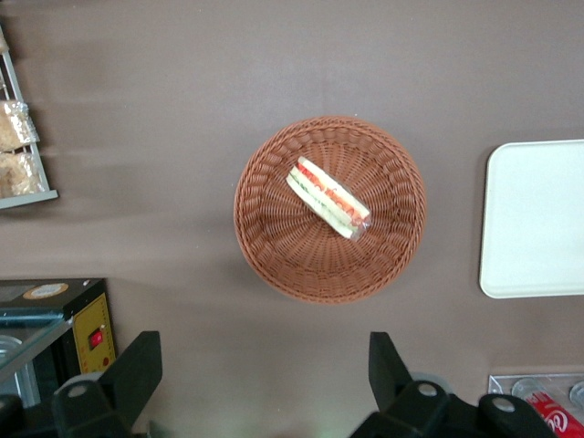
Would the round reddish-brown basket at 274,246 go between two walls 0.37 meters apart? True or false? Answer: True
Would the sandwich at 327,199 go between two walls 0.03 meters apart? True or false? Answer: False
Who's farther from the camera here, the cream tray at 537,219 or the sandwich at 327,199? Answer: The cream tray
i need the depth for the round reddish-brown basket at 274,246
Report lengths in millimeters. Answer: 598 millimeters
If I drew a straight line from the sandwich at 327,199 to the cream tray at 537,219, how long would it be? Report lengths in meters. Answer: 0.379 meters
